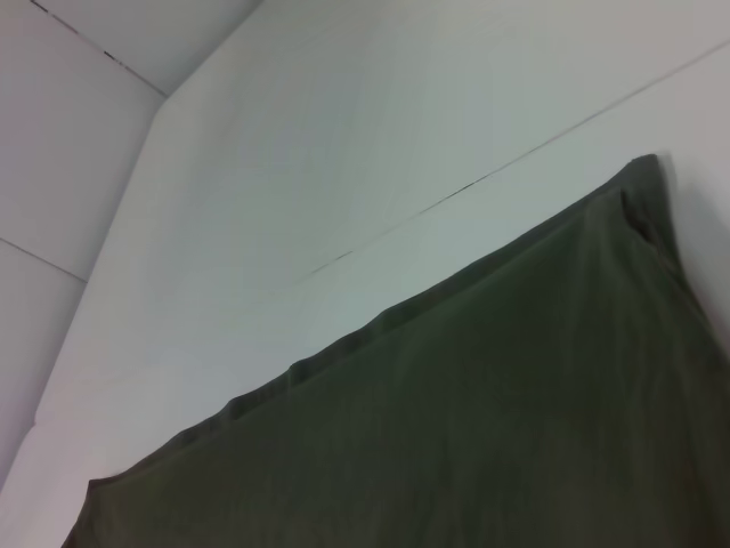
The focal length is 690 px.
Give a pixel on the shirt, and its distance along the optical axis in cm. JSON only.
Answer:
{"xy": [513, 412], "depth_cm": 29.4}

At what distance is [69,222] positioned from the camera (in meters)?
1.04

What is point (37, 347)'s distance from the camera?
0.95 m

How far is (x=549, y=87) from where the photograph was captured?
40.7cm

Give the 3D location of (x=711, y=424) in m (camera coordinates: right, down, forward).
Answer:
(0.116, 0.051, 0.239)

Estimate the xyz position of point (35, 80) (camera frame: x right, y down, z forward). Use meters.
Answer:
(-0.510, -0.296, 1.060)

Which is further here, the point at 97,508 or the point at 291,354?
the point at 97,508

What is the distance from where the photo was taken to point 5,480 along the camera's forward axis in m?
0.86

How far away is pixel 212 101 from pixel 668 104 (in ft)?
2.48

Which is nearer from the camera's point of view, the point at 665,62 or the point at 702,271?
the point at 702,271

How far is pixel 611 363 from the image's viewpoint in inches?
10.80

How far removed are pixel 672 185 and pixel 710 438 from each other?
0.12 m

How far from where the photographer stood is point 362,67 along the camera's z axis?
24.89 inches

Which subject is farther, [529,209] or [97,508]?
[97,508]

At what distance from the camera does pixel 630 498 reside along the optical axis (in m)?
0.25

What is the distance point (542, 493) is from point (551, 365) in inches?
2.07

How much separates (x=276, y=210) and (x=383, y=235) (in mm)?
185

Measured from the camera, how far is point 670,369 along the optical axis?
0.26m
